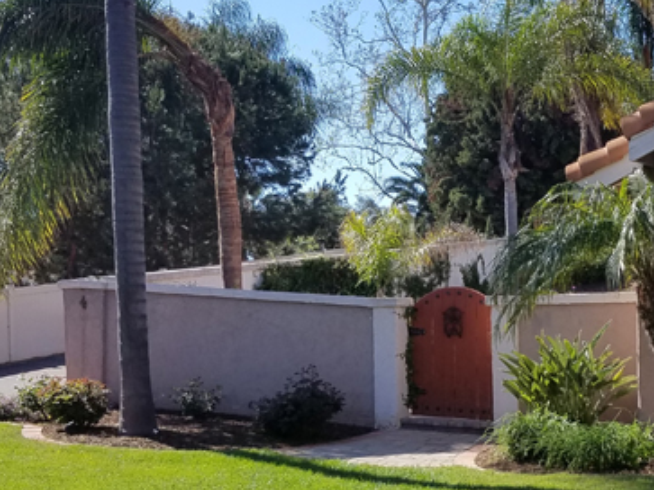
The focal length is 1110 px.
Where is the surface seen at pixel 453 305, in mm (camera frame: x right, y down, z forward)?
(1580, 755, 13832)

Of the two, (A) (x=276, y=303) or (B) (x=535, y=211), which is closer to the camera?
(B) (x=535, y=211)

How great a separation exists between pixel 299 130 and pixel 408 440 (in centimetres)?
2590

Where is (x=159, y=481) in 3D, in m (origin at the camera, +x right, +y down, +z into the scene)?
(-1.41, 2.02, 9.63)

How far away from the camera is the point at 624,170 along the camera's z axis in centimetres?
1160

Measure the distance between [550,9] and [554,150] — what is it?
12628 millimetres

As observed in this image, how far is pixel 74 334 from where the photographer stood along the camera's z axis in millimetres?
17249

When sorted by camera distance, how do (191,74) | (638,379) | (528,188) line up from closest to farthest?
(638,379) < (191,74) < (528,188)

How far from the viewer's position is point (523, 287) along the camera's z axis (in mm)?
10352

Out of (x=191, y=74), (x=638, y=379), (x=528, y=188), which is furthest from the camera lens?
(x=528, y=188)

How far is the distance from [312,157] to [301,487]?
30.6 meters

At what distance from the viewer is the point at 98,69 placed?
16335 millimetres

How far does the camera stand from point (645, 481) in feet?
29.0

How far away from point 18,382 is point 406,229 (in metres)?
7.26

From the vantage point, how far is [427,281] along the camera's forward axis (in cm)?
1848

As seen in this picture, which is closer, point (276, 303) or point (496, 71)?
point (276, 303)

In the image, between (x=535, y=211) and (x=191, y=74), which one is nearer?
(x=535, y=211)

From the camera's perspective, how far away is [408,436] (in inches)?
506

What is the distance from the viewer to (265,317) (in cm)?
1513

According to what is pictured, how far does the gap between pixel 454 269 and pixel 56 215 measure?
8702 millimetres

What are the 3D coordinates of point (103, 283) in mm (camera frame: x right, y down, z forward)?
(-3261, 589, 17049)

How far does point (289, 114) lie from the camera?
37383 mm

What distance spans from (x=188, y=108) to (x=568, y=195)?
24.2m
